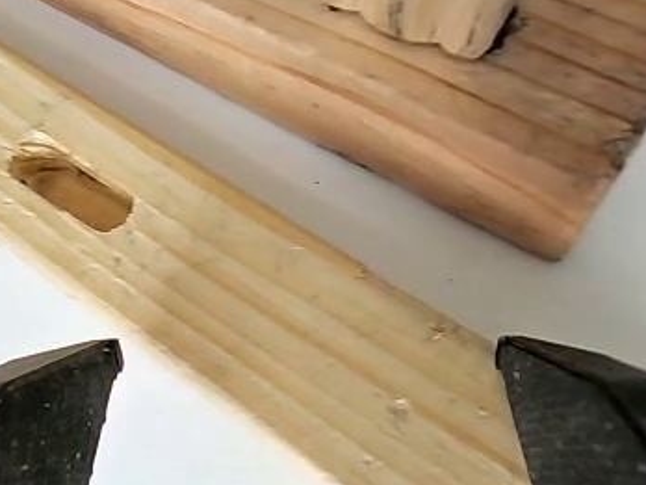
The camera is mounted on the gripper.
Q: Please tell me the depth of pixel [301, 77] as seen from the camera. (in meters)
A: 0.131 meters
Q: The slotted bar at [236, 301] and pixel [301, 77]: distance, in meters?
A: 0.055 meters
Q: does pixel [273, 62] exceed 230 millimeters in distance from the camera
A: No
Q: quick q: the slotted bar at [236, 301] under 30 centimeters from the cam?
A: Yes
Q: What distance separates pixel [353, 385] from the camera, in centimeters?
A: 9.7 centimeters
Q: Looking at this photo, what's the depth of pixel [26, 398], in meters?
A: 0.066 meters
